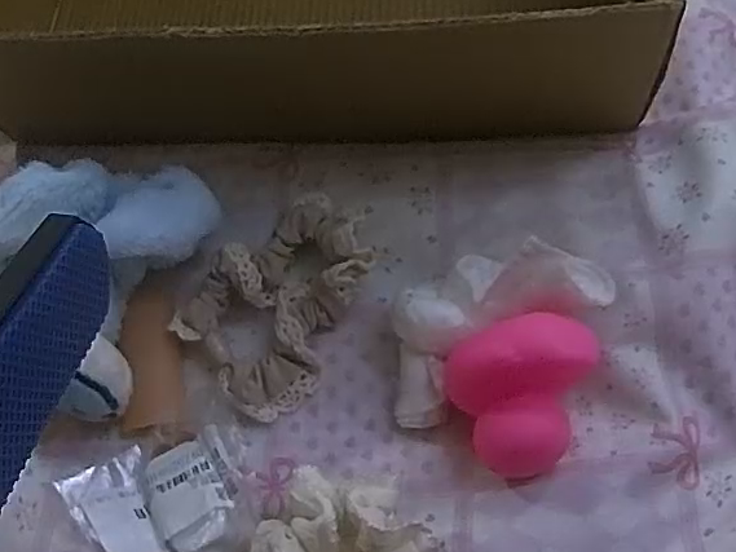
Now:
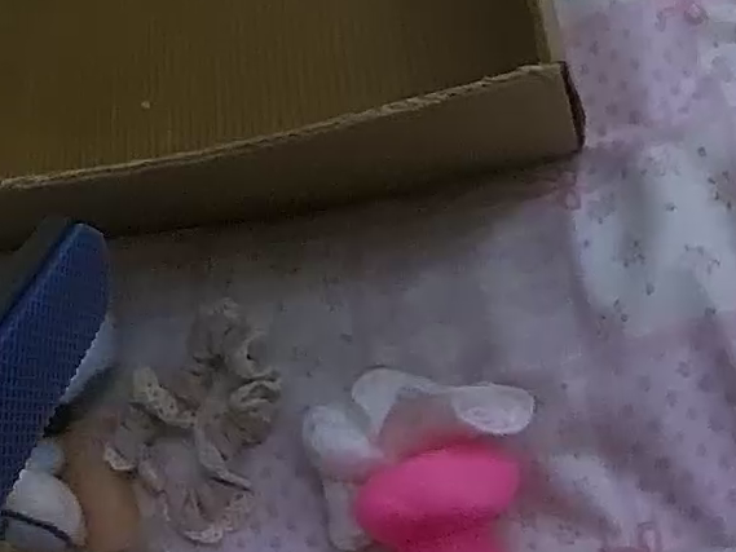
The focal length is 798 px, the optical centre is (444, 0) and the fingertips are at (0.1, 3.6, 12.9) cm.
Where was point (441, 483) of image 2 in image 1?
[542, 335]
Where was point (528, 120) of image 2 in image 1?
[622, 66]
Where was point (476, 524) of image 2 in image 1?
[560, 385]
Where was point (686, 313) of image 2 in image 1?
[733, 241]
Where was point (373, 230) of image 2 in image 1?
[457, 156]
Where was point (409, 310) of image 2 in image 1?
[494, 218]
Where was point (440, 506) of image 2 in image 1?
[542, 352]
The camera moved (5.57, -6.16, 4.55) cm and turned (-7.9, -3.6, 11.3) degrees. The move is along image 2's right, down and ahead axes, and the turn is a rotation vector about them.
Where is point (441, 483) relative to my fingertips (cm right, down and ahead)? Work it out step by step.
In image 1: (542, 335)
Lens distortion: too large to triangulate
Depth ≈ 16.8 cm
Right of the camera ≈ -0.1 cm
Down from the camera ≈ 11.7 cm
Offset = (right, down, depth) - fingertips = (-0.1, 11.7, 16.8) - (0.1, 3.6, 12.9) = (-0.2, 8.1, 3.9) cm
Would the fingertips close on that exact spot? no
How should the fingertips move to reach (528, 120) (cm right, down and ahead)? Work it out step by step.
In image 1: (622, 66)
Lens distortion: small
With the camera's turn undone = (622, 66) rotated by (7.9, 3.6, -11.3) degrees = (674, -85)
Disparity in y = -85 - 120 = -205 px
Pixels from centre = -85 - 0 = -85 px
Depth = (focal length × move down - pixels from centre × move ahead) / disparity = (798 × (-6.16) - (-85) × 4.55) / (-205) = (-4915.68 - (-386.75)) / (-205) = -4528.93 / (-205) = 22.1 cm
Right of the camera = (x - centre x) × depth / focal length = (528 - 444) × 22.1 / 798 = 2.3 cm
Down from the camera = (y - centre y) × depth / focal length = (120 - 0) × 22.1 / 798 = 3.3 cm
Offset = (right, down, depth) - fingertips = (2.3, 3.3, 22.1) - (0.1, 3.6, 12.9) = (2.2, -0.3, 9.2) cm
Would the fingertips close on that exact spot? no
